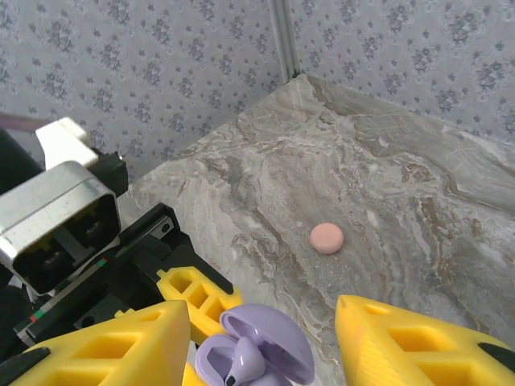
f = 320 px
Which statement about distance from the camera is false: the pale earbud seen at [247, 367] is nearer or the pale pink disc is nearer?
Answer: the pale pink disc is nearer
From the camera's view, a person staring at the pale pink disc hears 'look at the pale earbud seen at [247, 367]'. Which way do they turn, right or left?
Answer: left
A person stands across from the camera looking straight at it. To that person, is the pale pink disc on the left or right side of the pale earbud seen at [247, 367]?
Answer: left
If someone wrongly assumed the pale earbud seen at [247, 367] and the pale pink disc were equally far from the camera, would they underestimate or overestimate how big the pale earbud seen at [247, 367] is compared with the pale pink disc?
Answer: overestimate
